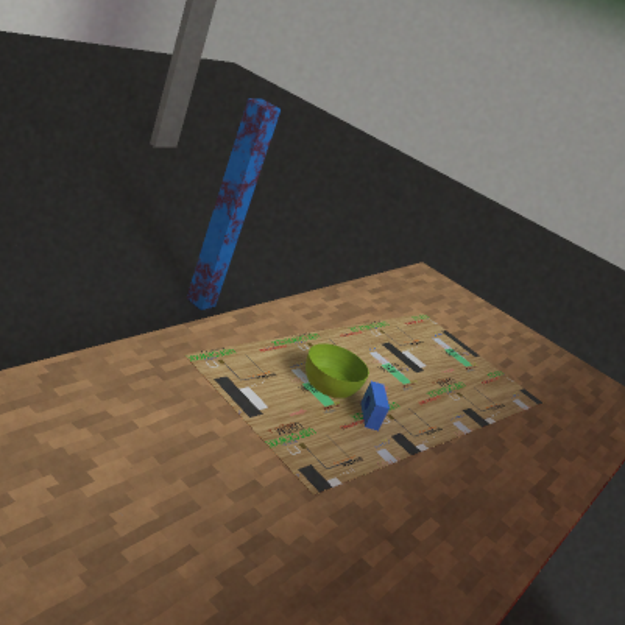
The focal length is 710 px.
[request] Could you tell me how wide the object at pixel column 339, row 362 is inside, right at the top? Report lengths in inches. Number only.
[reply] 3.9
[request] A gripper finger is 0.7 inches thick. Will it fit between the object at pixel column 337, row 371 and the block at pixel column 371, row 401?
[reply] no
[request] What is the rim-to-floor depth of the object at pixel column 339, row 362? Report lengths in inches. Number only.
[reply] 1.5
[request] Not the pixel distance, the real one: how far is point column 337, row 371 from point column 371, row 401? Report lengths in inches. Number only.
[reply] 4.6
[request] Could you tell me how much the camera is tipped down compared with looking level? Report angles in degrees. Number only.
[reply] 26
